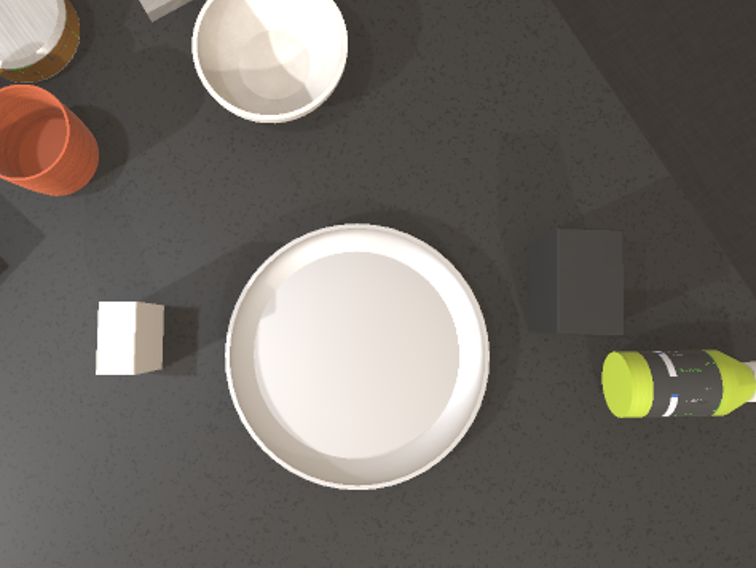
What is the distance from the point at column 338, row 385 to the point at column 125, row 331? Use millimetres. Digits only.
165
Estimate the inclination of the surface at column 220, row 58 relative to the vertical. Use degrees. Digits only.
51
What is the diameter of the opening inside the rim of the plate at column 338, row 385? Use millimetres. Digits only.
196
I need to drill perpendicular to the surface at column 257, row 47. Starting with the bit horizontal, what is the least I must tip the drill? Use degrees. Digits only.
90
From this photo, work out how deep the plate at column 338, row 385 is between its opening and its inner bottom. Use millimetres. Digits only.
14
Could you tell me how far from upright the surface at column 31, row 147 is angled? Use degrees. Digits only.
89
